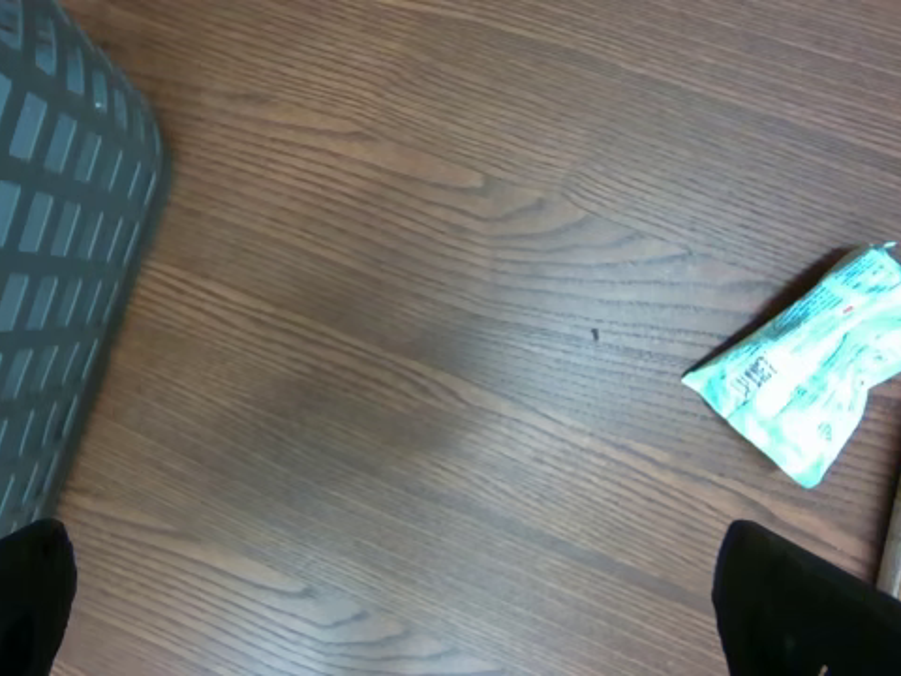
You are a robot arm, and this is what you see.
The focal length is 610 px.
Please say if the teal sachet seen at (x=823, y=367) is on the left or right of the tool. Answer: That's right.
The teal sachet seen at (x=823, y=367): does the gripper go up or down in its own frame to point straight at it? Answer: You'd move down.
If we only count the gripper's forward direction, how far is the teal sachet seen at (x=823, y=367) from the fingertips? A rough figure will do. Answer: I'd say 9 inches.
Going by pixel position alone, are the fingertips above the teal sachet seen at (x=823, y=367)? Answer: No.
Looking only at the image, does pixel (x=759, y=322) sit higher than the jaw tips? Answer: Yes.
